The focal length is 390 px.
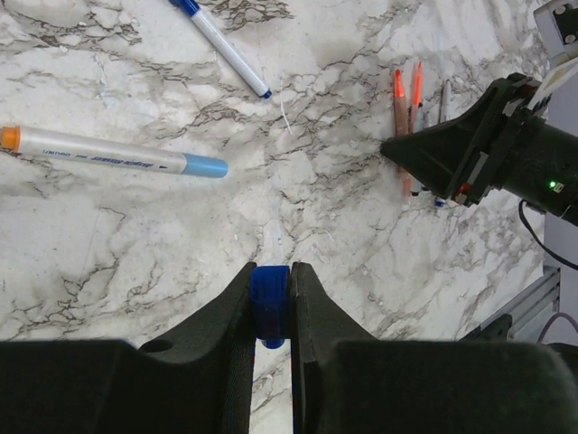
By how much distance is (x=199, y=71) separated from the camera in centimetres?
25.4

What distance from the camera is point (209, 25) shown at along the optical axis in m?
0.247

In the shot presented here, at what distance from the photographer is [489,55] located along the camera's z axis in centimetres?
50.0

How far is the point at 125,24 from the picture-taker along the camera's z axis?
0.224m

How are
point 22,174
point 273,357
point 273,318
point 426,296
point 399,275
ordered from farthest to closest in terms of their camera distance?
point 426,296 → point 399,275 → point 273,357 → point 22,174 → point 273,318

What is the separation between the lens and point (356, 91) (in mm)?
349

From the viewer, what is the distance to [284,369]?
324mm

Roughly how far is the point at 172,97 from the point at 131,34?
0.040 metres

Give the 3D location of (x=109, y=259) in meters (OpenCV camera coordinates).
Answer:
(-0.105, 0.025, 0.230)

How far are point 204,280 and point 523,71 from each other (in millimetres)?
565

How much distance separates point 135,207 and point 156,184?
0.062 feet

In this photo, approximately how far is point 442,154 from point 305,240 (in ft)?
0.449

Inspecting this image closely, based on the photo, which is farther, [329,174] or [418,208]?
[418,208]

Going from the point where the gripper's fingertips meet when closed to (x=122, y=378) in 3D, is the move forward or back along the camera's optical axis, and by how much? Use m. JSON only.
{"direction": "back", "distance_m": 0.113}

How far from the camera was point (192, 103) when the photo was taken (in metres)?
0.254

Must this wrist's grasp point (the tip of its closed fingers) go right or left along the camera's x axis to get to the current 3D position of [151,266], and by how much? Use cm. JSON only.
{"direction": "left", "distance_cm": 8.1}

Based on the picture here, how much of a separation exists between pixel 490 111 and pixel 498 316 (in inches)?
16.80

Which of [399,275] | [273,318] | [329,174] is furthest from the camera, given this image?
[399,275]

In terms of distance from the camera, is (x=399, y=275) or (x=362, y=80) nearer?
(x=362, y=80)

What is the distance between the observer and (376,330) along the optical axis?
0.398 meters

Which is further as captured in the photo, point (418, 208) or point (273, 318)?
point (418, 208)

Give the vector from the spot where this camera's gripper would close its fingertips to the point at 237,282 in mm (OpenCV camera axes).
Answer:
(-10, -1, -31)

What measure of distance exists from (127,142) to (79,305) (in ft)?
0.318

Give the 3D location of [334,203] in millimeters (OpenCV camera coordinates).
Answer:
(40, -11, 345)

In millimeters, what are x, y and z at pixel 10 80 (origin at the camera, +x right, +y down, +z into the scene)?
(-137, -67, 193)

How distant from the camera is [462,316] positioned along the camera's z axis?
517mm

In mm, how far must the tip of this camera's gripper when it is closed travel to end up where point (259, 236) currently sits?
149
